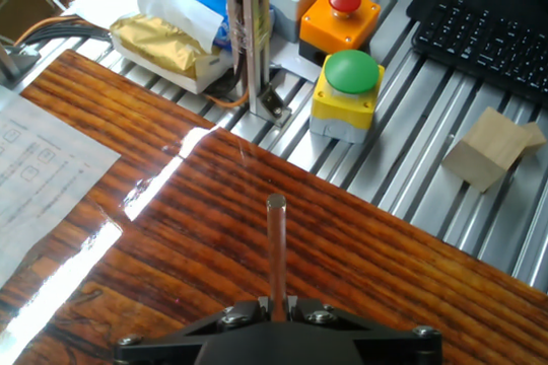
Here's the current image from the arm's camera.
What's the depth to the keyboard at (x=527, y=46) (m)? 0.620 m
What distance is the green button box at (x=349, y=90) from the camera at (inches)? 19.4 in
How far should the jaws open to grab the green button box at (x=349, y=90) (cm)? 7.2 cm
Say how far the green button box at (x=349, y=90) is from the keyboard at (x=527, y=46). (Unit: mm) 298 mm
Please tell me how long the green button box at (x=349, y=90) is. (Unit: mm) 103 mm
